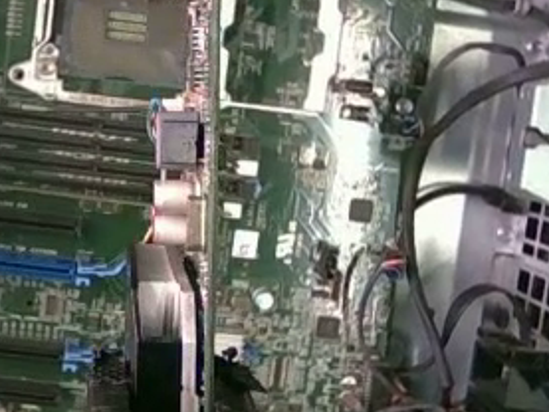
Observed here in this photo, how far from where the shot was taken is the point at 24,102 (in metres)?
0.345

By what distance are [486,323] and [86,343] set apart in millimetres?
198

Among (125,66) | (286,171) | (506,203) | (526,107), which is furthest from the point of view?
(506,203)

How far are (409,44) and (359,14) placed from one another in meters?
0.028

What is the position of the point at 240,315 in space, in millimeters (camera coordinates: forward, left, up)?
(381, 17, -52)

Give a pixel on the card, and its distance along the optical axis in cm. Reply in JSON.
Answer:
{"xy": [163, 317], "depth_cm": 13.8}

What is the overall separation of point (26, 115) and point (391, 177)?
0.174 meters

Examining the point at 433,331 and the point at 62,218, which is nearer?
the point at 62,218

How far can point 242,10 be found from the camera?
14.09 inches

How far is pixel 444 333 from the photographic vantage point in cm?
39.2

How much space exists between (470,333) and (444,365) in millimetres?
28

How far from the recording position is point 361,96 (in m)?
0.375

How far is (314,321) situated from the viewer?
1.276 ft

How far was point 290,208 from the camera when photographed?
378mm

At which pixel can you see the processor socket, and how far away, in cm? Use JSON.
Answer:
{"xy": [115, 18], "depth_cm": 34.7}

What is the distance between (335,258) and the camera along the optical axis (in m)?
0.385

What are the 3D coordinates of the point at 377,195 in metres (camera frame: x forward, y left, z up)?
(0.386, -0.047, 0.006)

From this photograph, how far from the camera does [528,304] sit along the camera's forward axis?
15.89 inches
